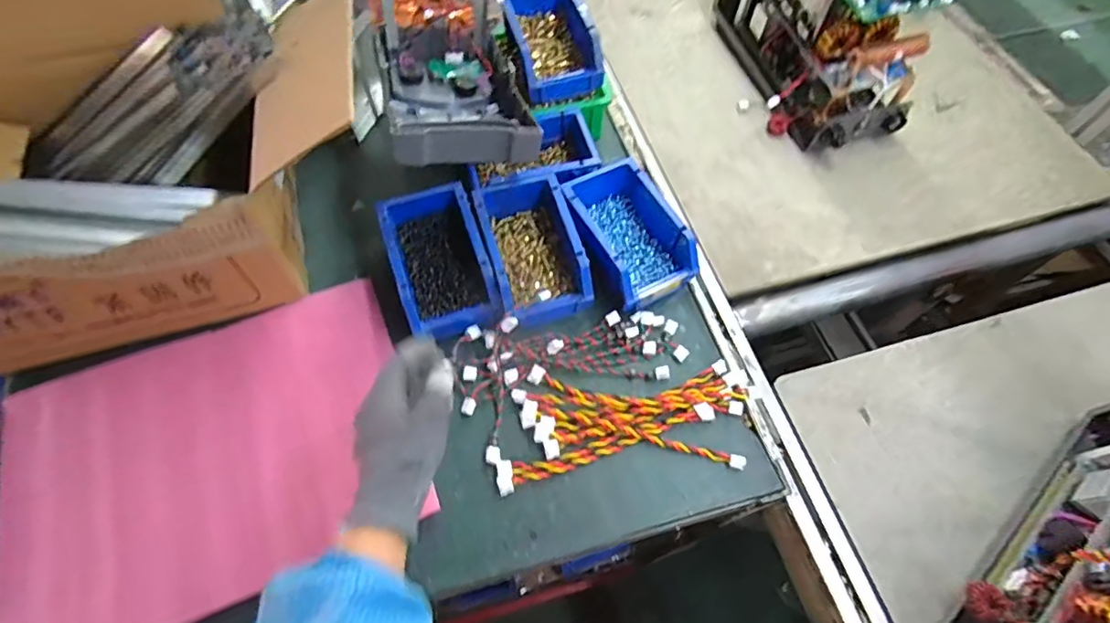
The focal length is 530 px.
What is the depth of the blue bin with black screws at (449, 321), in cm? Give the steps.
Edges: (413, 193), (460, 334)
Real span ~ 16.9 cm
Apparent span = sqrt((460 - 413)**2 + (334 - 193)**2) = 149 px
Depth = focal length * real span / apparent span = 530 * 16.9 / 149 = 60.1 cm
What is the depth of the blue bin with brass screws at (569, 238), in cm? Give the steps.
Edges: (515, 181), (556, 321)
Real span ~ 16.9 cm
Apparent span = sqrt((556 - 515)**2 + (321 - 181)**2) = 146 px
Depth = focal length * real span / apparent span = 530 * 16.9 / 146 = 61.3 cm
